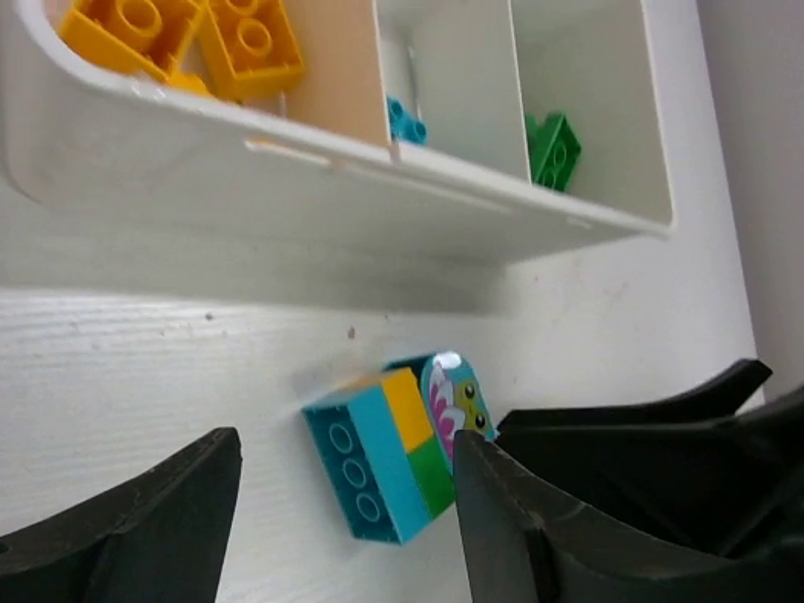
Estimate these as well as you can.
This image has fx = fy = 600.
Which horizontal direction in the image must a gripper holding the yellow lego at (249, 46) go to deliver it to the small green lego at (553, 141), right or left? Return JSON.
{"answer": "right"}
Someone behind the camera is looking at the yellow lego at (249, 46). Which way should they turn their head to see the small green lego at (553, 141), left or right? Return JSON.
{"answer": "right"}
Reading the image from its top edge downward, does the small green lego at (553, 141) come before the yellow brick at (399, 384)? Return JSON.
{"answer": "yes"}
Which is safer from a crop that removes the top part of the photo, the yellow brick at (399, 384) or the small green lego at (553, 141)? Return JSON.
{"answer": "the yellow brick"}
